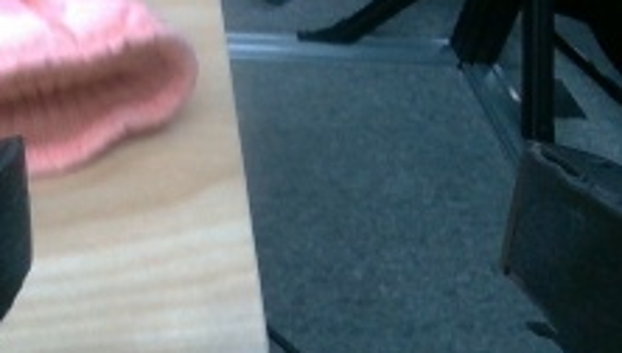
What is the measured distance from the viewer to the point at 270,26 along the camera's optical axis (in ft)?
4.398

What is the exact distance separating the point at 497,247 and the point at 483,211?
0.241 feet

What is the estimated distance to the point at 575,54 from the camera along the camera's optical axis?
1.362 m

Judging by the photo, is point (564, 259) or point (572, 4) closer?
point (564, 259)

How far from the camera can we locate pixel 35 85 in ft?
0.556

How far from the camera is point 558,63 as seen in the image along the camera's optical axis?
137.8 centimetres

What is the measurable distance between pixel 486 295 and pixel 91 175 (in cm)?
83.8

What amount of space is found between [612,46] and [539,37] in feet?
0.603

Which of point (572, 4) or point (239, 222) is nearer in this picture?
point (239, 222)

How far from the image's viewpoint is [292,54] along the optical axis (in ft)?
4.181

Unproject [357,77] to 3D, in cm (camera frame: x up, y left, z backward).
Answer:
(20.3, -8.9, -126.3)

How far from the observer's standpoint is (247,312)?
0.576ft

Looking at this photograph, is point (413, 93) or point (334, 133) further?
point (413, 93)

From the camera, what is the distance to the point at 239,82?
1184 mm

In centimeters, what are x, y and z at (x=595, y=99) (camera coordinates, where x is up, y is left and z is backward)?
(15.5, -55.3, -130.6)

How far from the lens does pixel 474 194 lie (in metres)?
1.095

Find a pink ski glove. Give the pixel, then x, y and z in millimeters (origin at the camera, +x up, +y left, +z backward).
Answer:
(12, 21), at (46, 87, -165)

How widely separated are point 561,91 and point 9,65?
1297mm
